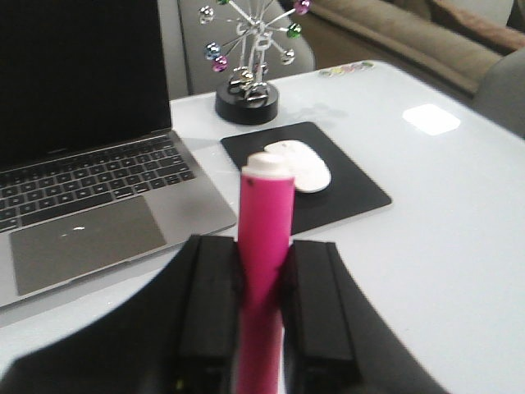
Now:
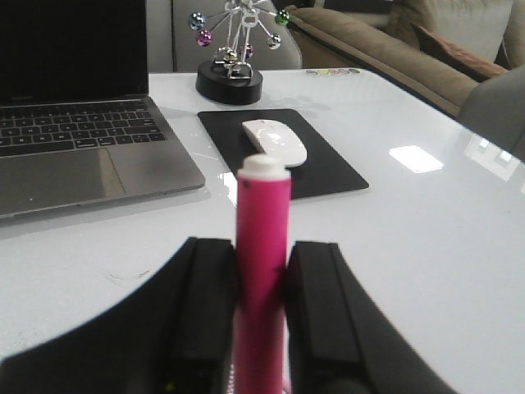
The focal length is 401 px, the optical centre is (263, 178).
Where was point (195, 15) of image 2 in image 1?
[210, 45]
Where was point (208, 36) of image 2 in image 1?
[224, 61]
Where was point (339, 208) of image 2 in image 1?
[365, 231]
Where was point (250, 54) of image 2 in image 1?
[265, 71]
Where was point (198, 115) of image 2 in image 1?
[221, 142]
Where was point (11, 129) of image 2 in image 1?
[53, 187]
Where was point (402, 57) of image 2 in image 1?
[414, 31]
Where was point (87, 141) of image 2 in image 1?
[124, 190]
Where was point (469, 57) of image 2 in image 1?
[484, 26]
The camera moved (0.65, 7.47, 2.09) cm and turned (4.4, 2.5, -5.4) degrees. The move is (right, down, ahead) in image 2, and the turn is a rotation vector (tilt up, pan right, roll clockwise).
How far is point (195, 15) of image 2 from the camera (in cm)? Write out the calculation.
Match in image 1: (210, 45)
Lens distortion: small
With the camera's turn undone = (210, 45) rotated by (-4.4, -2.5, 5.4) degrees = (205, 73)
Disparity in y = 73 - 15 = 58 px
Pixels from centre = 73 - 178 = -105 px
Depth = (focal length * move down - pixels from centre * move ahead) / disparity = (401 * 7.47 - (-105) * 2.09) / 58 = (2995.47 - (-219.45)) / 58 = 3214.92 / 58 = 55.4 cm
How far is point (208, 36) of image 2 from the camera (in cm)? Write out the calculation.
Match in image 1: (224, 61)
Lens distortion: small
With the camera's turn undone = (224, 61) rotated by (-4.4, -2.5, 5.4) degrees = (217, 89)
Disparity in y = 89 - 36 = 53 px
Pixels from centre = 89 - 178 = -89 px
Depth = (focal length * move down - pixels from centre * move ahead) / disparity = (401 * 7.47 - (-89) * 2.09) / 53 = (2995.47 - (-186.01)) / 53 = 3181.48 / 53 = 60.0 cm
